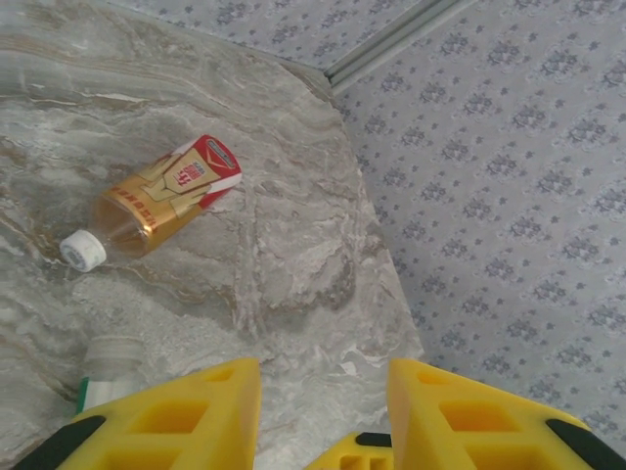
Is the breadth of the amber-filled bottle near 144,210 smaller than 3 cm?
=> No
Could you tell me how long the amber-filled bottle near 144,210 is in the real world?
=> 18.4 cm
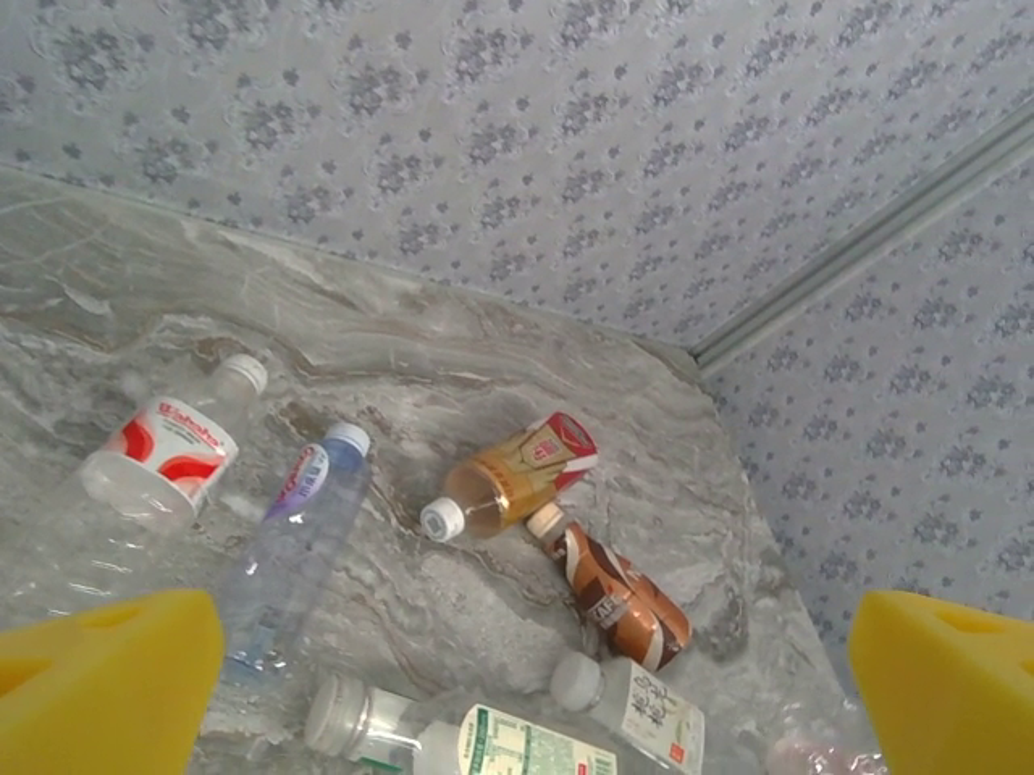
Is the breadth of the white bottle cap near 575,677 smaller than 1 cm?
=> No
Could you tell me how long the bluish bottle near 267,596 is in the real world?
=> 17.7 cm
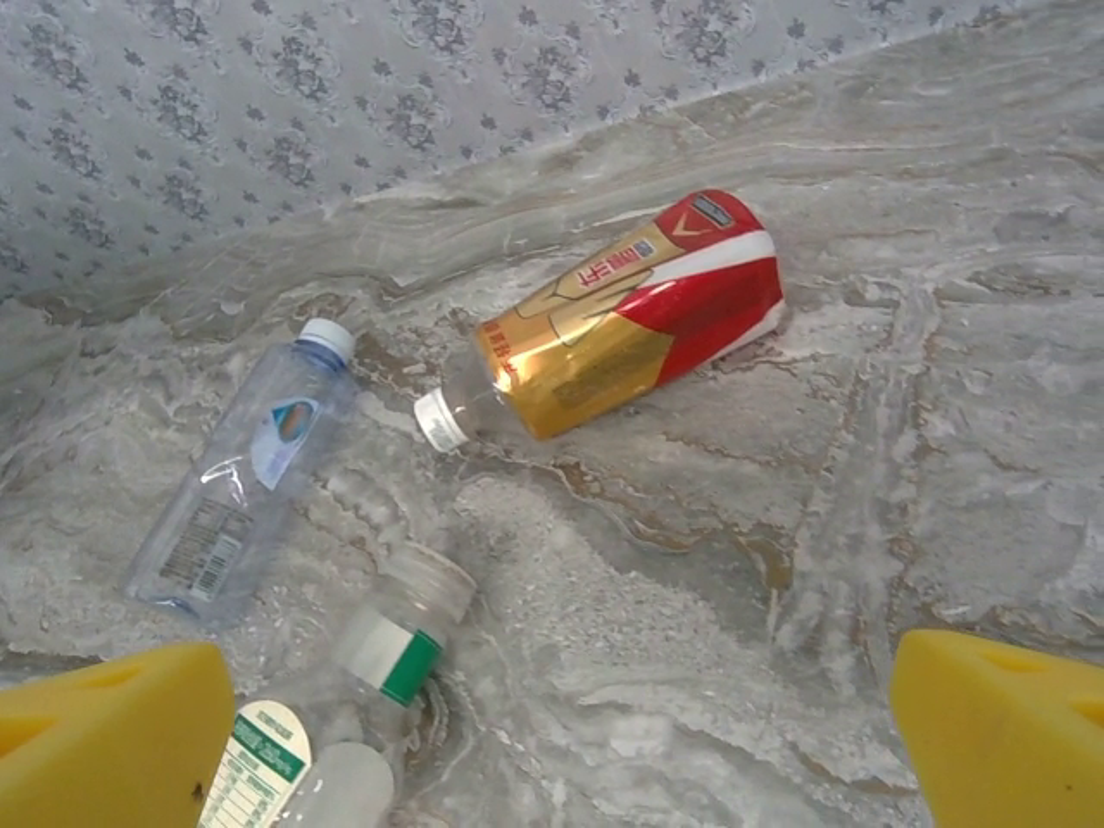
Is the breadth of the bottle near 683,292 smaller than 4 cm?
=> No
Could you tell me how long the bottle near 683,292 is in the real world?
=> 18.1 cm
